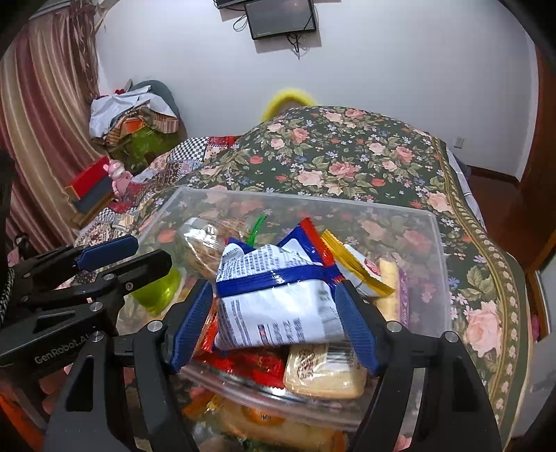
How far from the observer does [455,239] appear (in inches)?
8.80

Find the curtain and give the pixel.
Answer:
(41,114)

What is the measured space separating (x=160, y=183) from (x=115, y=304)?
36.95 inches

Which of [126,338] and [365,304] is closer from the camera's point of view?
[126,338]

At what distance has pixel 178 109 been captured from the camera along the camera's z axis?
138.9cm

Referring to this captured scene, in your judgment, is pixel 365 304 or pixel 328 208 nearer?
pixel 365 304

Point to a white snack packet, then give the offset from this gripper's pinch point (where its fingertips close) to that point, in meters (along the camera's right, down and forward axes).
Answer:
(278, 299), offset (0.003, 0.002, -0.012)

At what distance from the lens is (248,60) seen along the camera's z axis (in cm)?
106.4

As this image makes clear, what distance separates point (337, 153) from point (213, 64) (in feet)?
4.219

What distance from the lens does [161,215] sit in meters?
0.193

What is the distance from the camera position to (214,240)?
0.181 m

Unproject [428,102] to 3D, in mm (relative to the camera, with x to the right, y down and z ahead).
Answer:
(1034, -844, 935)

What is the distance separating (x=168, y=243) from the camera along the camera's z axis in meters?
0.199

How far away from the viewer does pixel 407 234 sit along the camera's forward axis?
15.4 cm

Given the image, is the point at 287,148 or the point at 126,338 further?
the point at 287,148

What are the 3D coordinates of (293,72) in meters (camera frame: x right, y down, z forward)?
(0.137, -0.993, 1.082)

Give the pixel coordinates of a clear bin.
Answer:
[441, 264]

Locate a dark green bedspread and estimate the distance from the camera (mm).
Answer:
[365, 156], 426 mm

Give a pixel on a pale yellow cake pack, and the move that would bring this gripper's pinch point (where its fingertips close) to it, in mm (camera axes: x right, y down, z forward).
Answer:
[323,372], offset (32, 53, -17)

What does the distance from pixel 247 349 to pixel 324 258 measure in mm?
85

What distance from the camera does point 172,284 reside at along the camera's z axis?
161 millimetres

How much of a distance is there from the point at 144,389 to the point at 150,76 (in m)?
1.968
